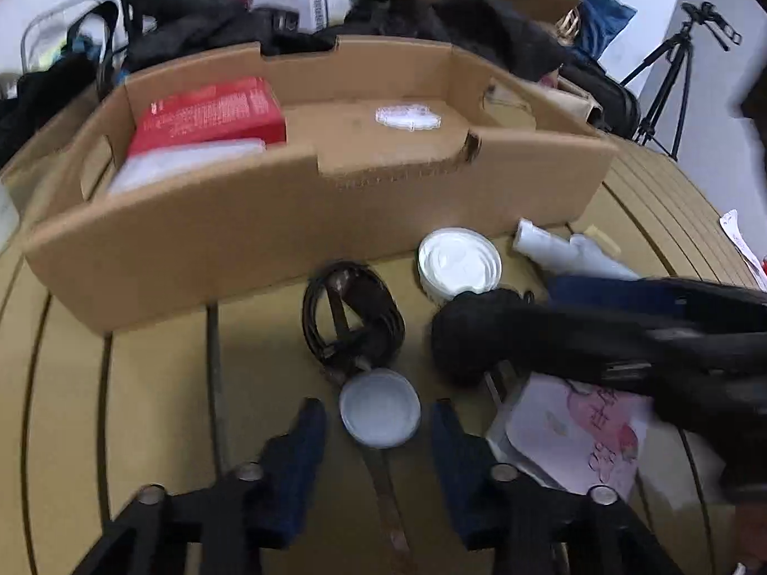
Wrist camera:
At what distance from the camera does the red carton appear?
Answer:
18.3 cm.
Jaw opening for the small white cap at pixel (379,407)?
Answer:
2.9 cm.
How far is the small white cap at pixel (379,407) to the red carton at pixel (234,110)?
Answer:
20.4 cm.
